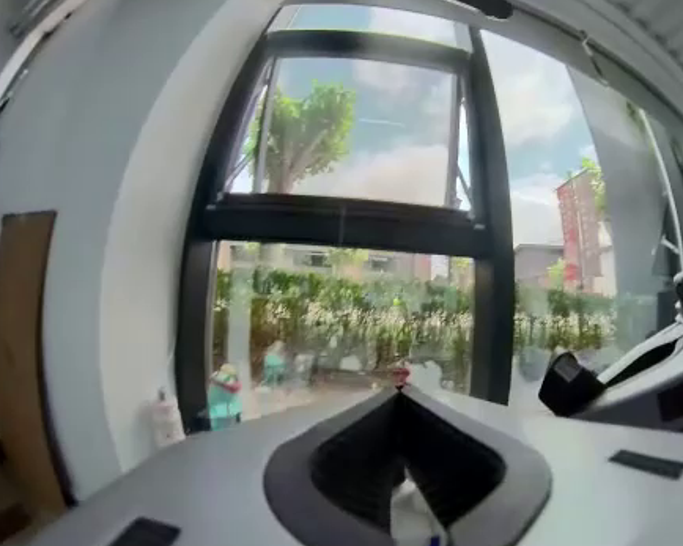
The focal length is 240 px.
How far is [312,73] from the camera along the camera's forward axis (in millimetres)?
826

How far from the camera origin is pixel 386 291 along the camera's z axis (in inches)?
32.12

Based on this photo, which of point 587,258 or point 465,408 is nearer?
point 465,408

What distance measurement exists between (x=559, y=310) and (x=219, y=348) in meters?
1.332

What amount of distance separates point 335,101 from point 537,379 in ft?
4.582

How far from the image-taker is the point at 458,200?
2.261 feet

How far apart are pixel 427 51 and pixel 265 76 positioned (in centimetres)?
67.6

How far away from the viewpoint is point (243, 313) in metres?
0.876

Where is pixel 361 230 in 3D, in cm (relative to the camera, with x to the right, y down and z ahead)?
(5.2, -11.7, 64.2)

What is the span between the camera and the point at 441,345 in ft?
2.597

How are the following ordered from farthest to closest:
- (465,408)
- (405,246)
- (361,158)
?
(361,158)
(405,246)
(465,408)

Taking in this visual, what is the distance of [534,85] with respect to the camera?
0.663m

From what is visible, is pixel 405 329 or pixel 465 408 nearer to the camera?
pixel 465 408

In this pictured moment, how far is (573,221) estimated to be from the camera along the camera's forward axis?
0.672 metres

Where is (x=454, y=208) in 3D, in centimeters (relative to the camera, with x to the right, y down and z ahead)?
(32.6, -19.3, 62.9)

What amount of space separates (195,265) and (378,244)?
0.536m

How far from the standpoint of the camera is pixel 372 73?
2.618 feet

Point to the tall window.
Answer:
(364, 150)
